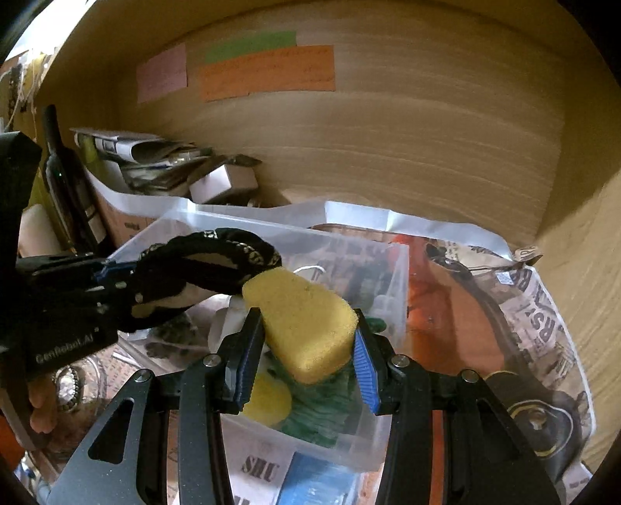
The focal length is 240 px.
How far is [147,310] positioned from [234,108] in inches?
11.64

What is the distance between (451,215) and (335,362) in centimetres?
27.3

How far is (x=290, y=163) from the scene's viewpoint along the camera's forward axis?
31.5cm

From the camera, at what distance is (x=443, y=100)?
19.7 centimetres

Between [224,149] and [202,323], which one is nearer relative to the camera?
[202,323]

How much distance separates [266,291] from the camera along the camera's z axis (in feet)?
0.414

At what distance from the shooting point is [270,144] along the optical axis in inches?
12.04

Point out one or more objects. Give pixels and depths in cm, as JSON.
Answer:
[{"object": "yellow sponge", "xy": [303, 323], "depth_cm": 10.6}]

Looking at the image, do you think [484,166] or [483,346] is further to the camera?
[484,166]

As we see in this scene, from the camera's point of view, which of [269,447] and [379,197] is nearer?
[269,447]

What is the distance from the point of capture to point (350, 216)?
32.7 centimetres

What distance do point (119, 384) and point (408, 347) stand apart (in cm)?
26.8

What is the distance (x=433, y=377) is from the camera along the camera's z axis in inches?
2.70

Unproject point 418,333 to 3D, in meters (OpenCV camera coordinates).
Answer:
(0.108, 0.072, 0.198)

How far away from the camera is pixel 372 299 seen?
0.764 feet

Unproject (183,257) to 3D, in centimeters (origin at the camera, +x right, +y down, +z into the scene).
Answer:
(-7.0, 0.0, 12.6)

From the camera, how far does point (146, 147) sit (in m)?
0.254

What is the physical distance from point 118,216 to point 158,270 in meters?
0.203
